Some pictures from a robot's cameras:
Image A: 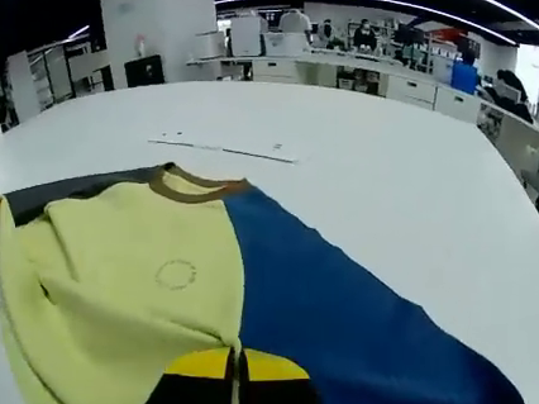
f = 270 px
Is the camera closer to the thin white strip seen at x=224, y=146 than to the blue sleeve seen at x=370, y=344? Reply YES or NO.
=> NO
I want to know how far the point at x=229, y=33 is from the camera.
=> approx. 210.7 cm
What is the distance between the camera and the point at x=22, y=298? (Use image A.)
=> approx. 12.5 cm
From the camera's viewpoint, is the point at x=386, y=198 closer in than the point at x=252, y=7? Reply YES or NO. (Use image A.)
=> YES
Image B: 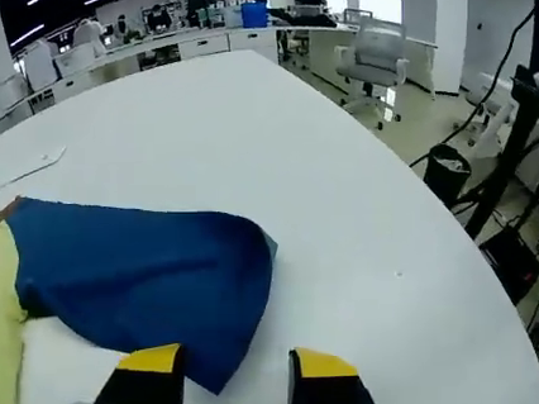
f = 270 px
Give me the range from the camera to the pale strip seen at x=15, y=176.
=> approx. 31.8 cm
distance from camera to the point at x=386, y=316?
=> approx. 14.4 cm
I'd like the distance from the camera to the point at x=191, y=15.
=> approx. 411.0 cm
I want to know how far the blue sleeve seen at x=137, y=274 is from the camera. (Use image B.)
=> approx. 16.7 cm
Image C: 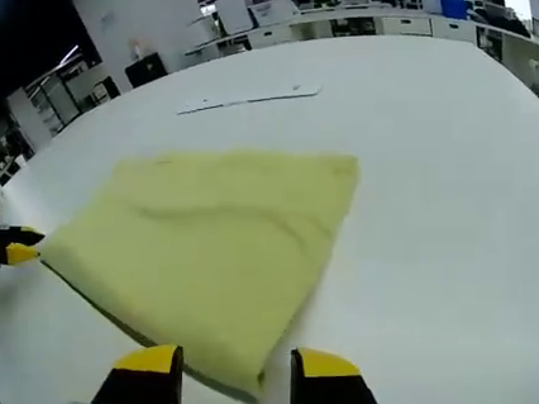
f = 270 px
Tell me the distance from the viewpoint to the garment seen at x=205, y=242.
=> approx. 20.8 cm
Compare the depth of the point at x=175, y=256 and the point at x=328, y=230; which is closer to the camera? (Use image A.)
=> the point at x=175, y=256
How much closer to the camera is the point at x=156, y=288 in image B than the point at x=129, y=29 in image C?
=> 200.8 cm
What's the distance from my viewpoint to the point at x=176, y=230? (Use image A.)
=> approx. 24.0 cm
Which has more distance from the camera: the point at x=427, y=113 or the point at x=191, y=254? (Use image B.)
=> the point at x=427, y=113
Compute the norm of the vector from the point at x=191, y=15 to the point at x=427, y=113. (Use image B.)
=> approx. 441.8 cm
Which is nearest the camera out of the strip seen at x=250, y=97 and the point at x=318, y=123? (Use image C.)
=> the point at x=318, y=123
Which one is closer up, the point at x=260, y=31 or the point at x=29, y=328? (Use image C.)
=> the point at x=29, y=328
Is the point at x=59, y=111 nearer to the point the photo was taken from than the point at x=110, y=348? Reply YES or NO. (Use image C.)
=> NO
